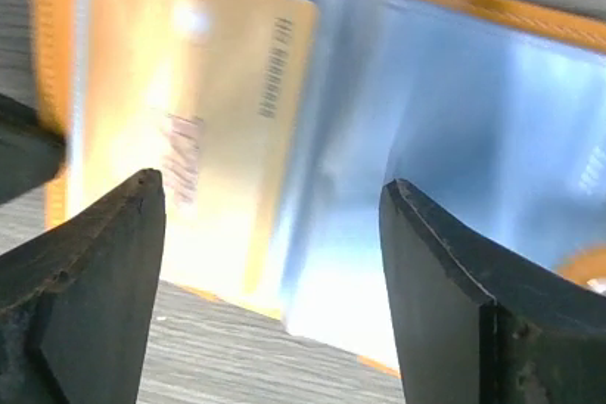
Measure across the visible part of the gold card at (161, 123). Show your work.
True size ≈ 5.7 cm
Edges: (78, 106), (287, 150)
Apparent size = √((287 − 78)² + (150 − 106)²) = 214 px
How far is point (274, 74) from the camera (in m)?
0.151
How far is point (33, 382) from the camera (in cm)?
7.3
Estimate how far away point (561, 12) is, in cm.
13.6
